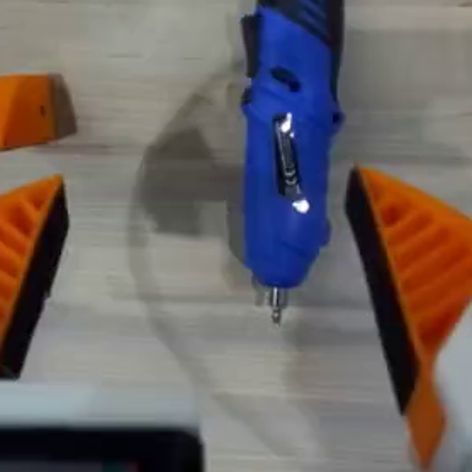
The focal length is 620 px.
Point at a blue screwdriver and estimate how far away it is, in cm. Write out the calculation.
Pixel: (294, 24)
Opposite edges: (245, 117), (342, 117)
Size in the image = 342 - 245 = 97 px
Physical size ≈ 5.3 cm
Depth = focal length · physical size / size in the image = 620 · 5.3 / 97 = 33.9 cm
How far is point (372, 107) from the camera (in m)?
0.362
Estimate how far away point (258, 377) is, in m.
0.382
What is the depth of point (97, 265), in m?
0.384
